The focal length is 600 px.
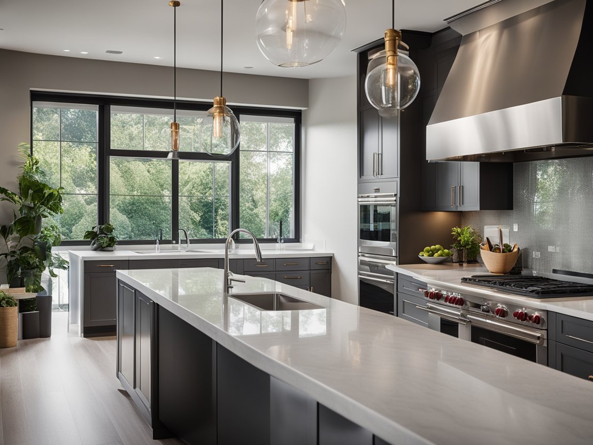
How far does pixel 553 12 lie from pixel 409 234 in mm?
2200

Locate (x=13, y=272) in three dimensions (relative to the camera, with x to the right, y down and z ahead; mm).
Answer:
(-2724, 481, 5726)

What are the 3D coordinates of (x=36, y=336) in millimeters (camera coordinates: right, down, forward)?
(-2569, 1121, 5880)

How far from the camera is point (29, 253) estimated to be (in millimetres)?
5798

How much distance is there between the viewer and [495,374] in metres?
1.69

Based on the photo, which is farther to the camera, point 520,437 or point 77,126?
point 77,126

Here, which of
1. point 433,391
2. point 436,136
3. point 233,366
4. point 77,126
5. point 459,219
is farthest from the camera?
point 77,126

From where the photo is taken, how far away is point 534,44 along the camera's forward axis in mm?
3615

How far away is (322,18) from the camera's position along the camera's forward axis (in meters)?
1.76

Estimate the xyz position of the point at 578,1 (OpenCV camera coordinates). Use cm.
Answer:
(163, -127, 347)

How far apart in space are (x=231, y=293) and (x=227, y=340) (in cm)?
109

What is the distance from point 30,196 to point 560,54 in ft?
15.8

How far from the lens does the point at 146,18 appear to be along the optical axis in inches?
192

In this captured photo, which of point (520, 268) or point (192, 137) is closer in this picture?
point (520, 268)

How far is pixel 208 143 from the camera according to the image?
3.24 meters

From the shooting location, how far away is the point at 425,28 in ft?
16.5

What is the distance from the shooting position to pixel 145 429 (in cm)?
350

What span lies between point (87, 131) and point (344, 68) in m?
2.89

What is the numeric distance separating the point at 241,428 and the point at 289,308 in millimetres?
887

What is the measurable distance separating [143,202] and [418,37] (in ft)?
11.6

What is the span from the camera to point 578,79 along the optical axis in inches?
131

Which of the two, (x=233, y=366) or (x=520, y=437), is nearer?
(x=520, y=437)

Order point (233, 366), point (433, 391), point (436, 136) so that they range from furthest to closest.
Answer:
point (436, 136) > point (233, 366) > point (433, 391)
